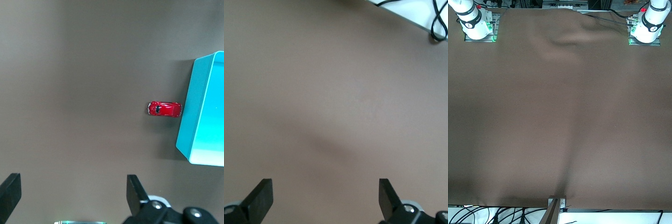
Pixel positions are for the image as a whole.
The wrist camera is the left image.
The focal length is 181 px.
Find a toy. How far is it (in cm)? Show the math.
Location: (164, 108)
Endpoints: (147, 108), (181, 110)
Apparent size = sqrt((181 - 147)^2 + (110 - 108)^2) = 34 px
Actual size: about 10.8 cm
Depth = focal length * actual size / apparent size = 181 * 10.8 / 34 = 57.5 cm
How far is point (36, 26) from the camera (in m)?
0.536
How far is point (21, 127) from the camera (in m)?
0.600
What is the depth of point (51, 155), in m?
0.623
